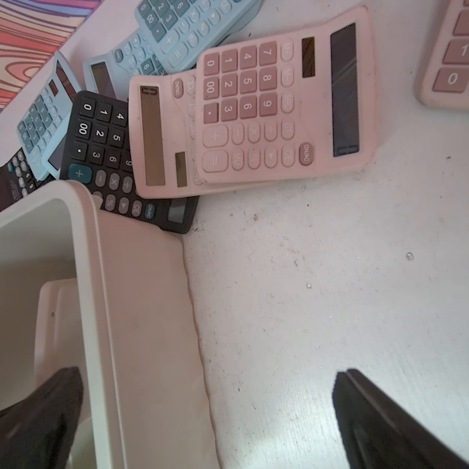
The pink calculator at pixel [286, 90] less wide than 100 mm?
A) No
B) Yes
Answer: A
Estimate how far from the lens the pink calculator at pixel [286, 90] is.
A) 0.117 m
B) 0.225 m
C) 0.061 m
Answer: B
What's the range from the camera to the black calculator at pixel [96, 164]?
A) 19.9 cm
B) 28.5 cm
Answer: B
